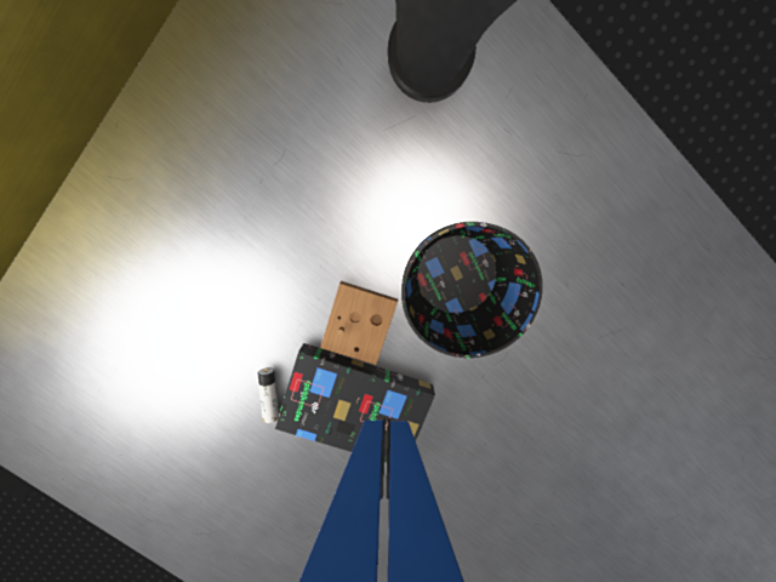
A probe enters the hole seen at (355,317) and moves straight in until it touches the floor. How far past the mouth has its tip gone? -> About 0.004 m
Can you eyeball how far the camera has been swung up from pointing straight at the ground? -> About 15 degrees
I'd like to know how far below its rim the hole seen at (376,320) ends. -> About 0.008 m
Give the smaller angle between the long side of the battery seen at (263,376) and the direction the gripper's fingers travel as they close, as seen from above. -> About 87 degrees
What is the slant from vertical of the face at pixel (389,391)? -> About 90 degrees
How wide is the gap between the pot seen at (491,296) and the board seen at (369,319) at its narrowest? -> About 0.021 m
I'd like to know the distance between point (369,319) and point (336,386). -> About 0.094 m
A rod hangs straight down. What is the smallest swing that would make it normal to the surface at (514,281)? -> About 75 degrees
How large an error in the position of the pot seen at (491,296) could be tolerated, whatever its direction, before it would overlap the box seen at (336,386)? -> About 0.085 m
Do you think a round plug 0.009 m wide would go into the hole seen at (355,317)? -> Yep
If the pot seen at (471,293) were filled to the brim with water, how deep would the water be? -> About 0.086 m
